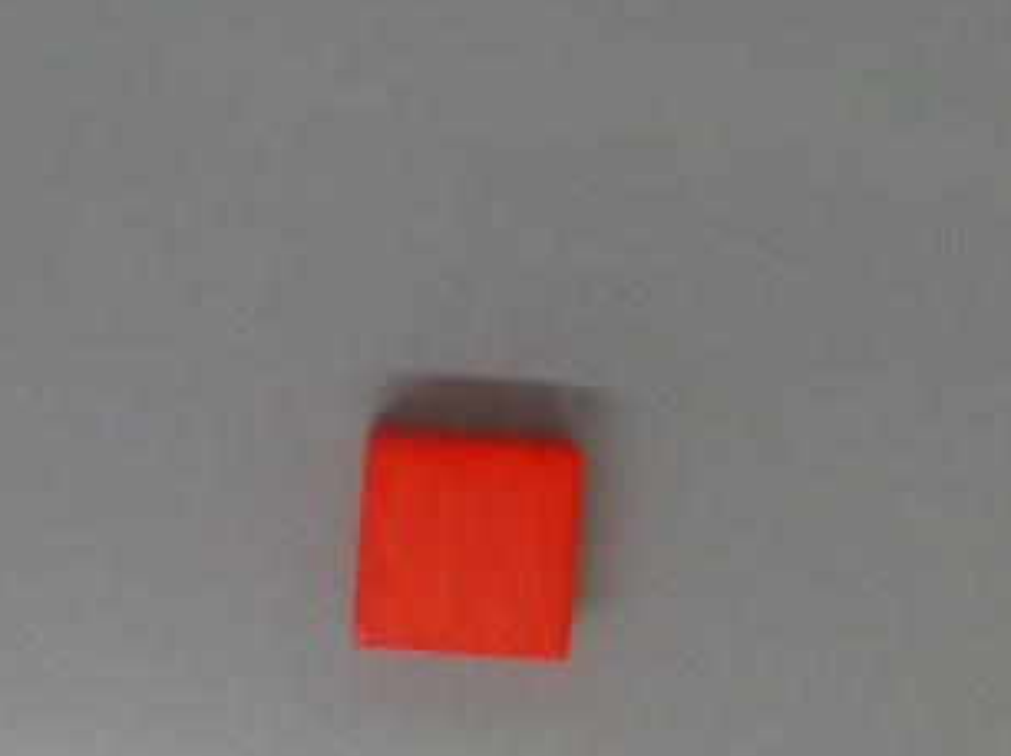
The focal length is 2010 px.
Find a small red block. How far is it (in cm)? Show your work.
Location: (467, 513)
Opposite edges: (461, 652), (475, 435)
Span in pixels = sqrt((475 - 461)^2 + (652 - 435)^2) = 217 px
Physical span ≈ 4.3 cm
Depth = focal length * physical span / span in pixels = 2010 * 4.3 / 217 = 39.8 cm
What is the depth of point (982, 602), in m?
0.426
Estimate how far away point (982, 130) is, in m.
0.425
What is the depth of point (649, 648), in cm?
42.9
